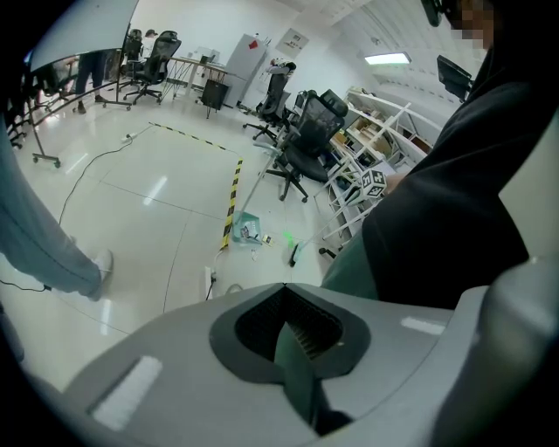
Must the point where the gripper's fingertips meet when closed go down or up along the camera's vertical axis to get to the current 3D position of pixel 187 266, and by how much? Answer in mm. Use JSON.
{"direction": "down", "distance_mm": 214}

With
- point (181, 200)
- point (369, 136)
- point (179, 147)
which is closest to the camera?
point (181, 200)

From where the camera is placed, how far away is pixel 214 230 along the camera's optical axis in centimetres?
85.6

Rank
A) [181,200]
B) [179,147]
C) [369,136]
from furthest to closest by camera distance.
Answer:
[369,136]
[179,147]
[181,200]

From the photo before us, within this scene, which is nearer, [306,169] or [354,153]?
[306,169]

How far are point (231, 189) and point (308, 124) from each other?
3.453 ft

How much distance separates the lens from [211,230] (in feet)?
2.778

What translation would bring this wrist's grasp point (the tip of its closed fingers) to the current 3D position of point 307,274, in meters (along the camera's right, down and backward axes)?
(0.221, 0.418, -0.982)

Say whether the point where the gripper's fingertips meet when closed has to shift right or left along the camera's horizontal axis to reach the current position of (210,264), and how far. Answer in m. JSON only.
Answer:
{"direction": "left", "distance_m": 0.445}

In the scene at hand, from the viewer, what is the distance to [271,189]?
143.8cm

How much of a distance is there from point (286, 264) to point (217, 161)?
1.214 meters

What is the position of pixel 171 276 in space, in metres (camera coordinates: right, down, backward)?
(-0.603, 0.307, -0.570)

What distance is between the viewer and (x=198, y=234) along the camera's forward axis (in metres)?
0.780

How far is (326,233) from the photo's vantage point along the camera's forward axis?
158.1 cm

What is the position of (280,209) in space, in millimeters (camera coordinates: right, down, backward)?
(-7, -119, -1352)

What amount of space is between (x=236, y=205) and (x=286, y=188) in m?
0.602

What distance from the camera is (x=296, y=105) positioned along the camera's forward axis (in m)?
2.321

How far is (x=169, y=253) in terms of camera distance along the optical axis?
622 millimetres

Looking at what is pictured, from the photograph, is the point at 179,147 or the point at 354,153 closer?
the point at 179,147

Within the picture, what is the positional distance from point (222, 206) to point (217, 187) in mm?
209

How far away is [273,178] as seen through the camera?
1589 millimetres

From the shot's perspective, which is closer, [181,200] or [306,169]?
[181,200]

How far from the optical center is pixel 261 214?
1.176 m

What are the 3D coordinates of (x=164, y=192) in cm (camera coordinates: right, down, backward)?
(-84.8, -20.5, -76.4)

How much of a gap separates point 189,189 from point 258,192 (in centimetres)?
62.8

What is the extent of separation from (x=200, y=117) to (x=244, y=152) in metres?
1.000

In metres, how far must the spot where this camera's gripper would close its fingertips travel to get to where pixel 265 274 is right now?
0.860
